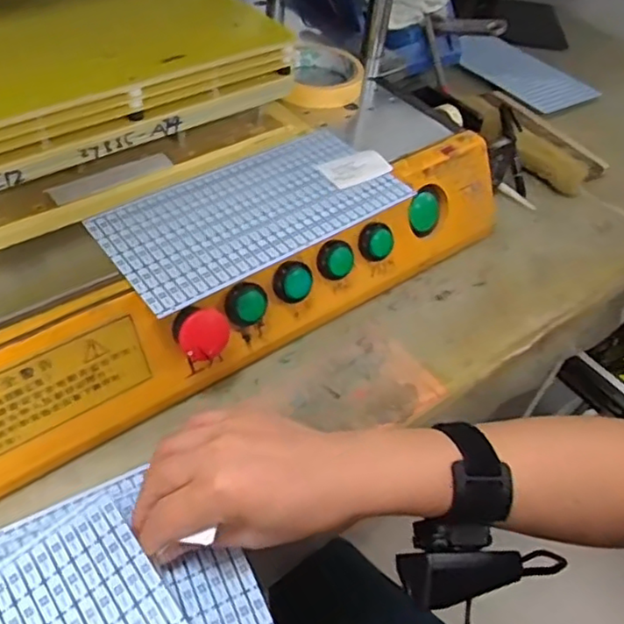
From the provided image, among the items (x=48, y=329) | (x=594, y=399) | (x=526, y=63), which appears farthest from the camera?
(x=526, y=63)

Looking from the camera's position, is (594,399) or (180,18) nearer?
(180,18)

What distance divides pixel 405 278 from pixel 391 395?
0.116 metres

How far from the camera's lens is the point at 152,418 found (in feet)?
1.453

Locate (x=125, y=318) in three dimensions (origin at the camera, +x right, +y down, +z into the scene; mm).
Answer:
(-125, 4, 410)

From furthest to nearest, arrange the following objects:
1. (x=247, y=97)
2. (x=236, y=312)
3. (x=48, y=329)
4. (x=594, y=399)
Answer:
(x=594, y=399)
(x=247, y=97)
(x=236, y=312)
(x=48, y=329)

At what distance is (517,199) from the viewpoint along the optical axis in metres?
0.650

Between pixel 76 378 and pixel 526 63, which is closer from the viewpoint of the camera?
pixel 76 378

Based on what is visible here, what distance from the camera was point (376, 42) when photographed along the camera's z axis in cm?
66.0

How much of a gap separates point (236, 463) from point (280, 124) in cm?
33.8

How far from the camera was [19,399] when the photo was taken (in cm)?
38.0

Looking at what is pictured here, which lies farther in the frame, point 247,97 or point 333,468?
point 247,97

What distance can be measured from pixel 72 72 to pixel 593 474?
1.399ft

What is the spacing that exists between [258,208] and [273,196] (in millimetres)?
19

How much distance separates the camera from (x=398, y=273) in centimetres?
54.2

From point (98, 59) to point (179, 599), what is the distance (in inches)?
14.38

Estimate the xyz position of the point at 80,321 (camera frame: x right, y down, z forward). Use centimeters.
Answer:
(-15.0, 0.6, 39.4)

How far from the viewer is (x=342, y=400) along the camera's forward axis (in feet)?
1.556

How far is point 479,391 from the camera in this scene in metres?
0.492

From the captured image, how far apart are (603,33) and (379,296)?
64.4 centimetres

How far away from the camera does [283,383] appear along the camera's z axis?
0.476m

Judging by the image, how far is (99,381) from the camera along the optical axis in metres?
0.409

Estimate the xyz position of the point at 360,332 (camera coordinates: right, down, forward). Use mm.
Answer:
(39, 16, 519)
